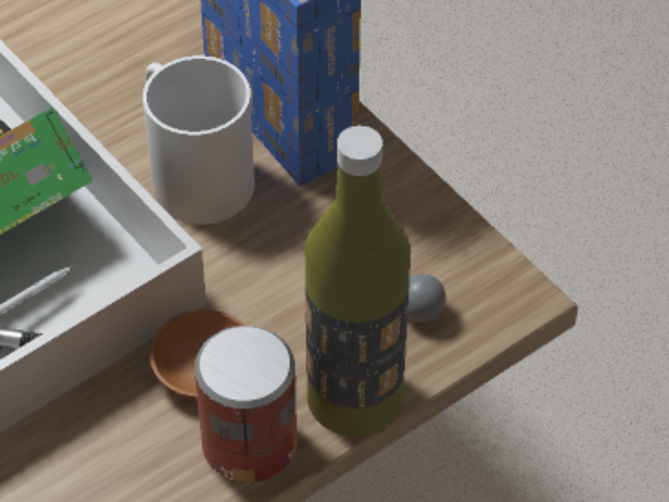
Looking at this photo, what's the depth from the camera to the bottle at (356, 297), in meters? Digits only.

1.34

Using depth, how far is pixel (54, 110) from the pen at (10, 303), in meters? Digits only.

0.16

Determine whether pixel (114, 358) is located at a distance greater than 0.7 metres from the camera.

Yes

